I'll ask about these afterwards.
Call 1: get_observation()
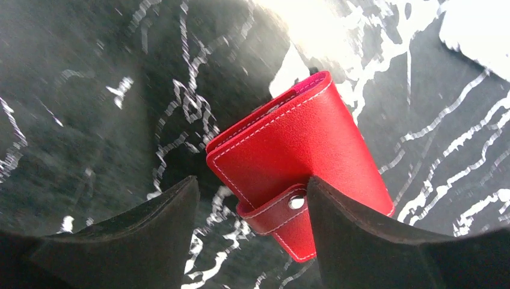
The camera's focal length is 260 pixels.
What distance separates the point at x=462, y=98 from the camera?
Seen from the camera, the point at x=462, y=98 lies at a depth of 15.4 cm.
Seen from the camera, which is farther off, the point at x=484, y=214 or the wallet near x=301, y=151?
Between the point at x=484, y=214 and the wallet near x=301, y=151, the object deeper in the scene is the point at x=484, y=214.
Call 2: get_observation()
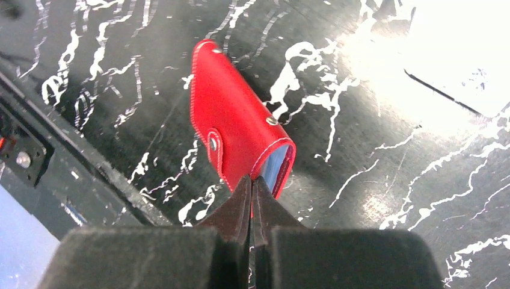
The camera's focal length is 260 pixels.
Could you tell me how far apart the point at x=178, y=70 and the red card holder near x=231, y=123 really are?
The real-world distance between the point at x=178, y=70 and the red card holder near x=231, y=123 is approximately 10.6 cm.
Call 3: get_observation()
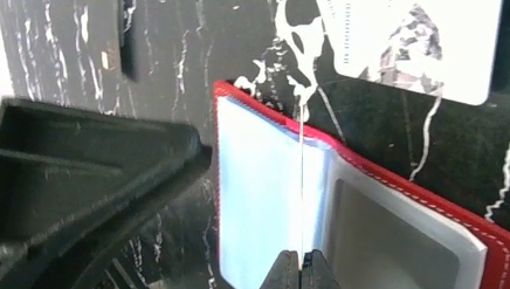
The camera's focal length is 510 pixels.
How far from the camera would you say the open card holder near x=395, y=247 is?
The open card holder near x=395, y=247 lies at roughly 16.0 cm from the camera.
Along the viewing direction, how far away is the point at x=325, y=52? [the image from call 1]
The z-distance from the camera to the point at x=325, y=52 is 13.2 cm.
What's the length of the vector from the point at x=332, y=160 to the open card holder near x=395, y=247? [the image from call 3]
Taking depth into account, the point at x=332, y=160 and the open card holder near x=395, y=247 are 3.8 cm apart.
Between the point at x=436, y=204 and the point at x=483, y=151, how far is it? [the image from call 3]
A string stretched from the point at x=483, y=151 to the point at x=436, y=204 would measure 2.3 cm.
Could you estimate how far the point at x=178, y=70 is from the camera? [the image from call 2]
The point at x=178, y=70 lies at roughly 22.8 cm from the camera.
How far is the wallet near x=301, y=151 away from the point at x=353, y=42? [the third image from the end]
The distance of the wallet near x=301, y=151 from the point at x=353, y=42 is about 6.1 cm.
